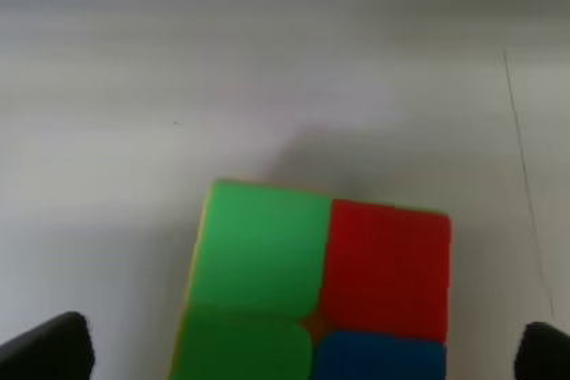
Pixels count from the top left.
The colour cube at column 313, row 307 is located 0.4 cm from the end effector's fingertips.
